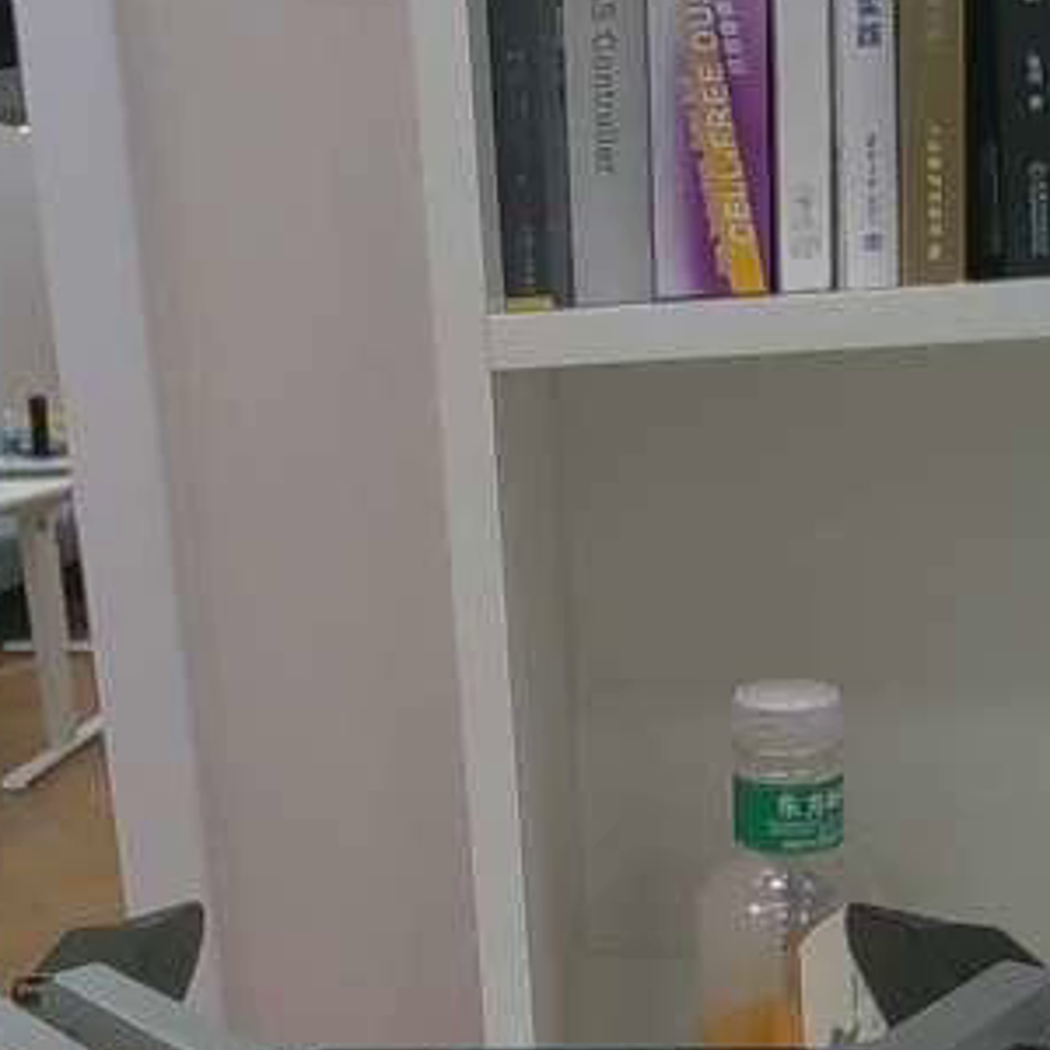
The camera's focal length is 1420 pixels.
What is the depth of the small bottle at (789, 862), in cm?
49.5
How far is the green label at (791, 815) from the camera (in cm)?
50.0
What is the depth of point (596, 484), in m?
0.704
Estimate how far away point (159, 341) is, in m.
0.734
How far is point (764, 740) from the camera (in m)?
0.502
